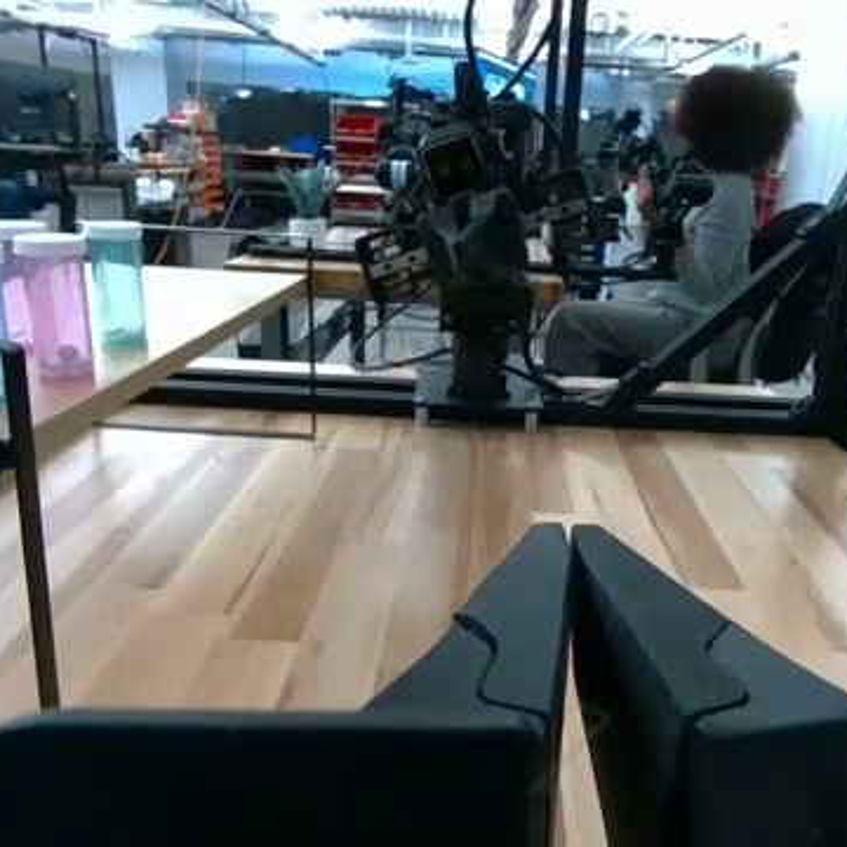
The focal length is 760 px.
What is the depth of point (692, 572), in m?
0.496
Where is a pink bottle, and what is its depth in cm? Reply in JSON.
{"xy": [48, 250], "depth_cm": 30.9}
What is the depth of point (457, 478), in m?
0.618
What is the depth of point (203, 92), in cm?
451.2
